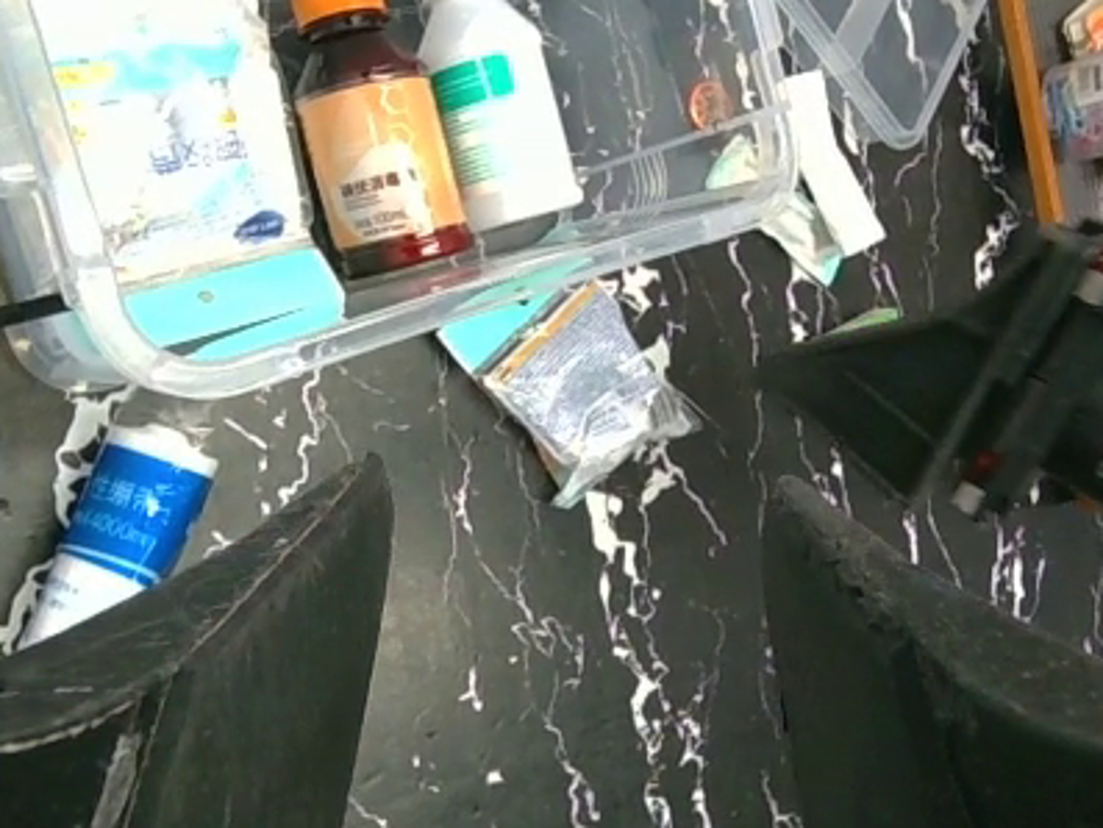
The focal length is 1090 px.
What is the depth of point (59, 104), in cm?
21.1
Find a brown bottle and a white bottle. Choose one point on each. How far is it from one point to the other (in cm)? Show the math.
Brown bottle: pixel (370, 123), depth ≈ 33.8 cm
White bottle: pixel (482, 51), depth ≈ 36.3 cm
Offset in the image plane ≈ 4.3 cm
Depth offset = 36.3 − 33.8 = 2.5 cm
Distance = √(offset in the image plane² + depth offset²) = √(4.3² + 2.5²) = 5.0 cm
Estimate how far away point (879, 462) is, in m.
0.37
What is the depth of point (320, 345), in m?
0.25
